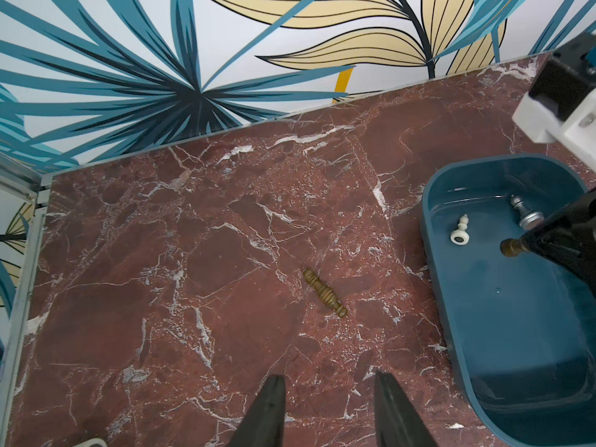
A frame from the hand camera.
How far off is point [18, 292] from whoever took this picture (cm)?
I'd estimate 42.3 cm.
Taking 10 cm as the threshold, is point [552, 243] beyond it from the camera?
yes
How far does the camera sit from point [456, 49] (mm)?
I'd estimate 396 mm.
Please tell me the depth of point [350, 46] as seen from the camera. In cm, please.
It's about 37.2 cm away.
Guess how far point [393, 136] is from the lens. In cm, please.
About 38.2 cm.
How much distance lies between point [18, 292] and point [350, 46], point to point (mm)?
I'd say 556 mm.
